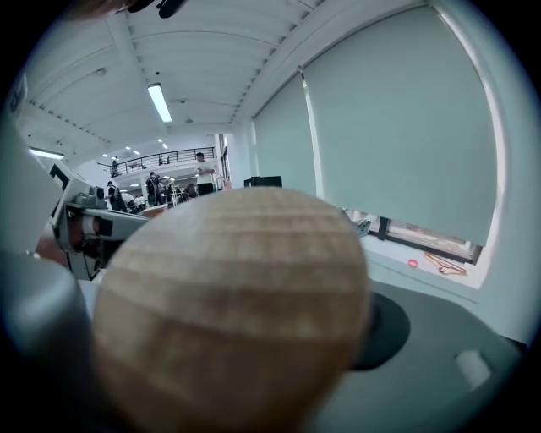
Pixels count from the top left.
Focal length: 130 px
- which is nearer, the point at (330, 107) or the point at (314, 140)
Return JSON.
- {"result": "point at (330, 107)"}
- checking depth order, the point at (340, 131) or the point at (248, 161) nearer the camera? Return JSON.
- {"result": "point at (340, 131)"}
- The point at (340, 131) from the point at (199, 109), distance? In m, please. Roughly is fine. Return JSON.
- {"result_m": 3.1}
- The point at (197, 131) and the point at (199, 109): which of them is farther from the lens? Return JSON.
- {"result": "point at (197, 131)"}
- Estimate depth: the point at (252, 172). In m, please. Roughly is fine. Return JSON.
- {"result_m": 3.0}
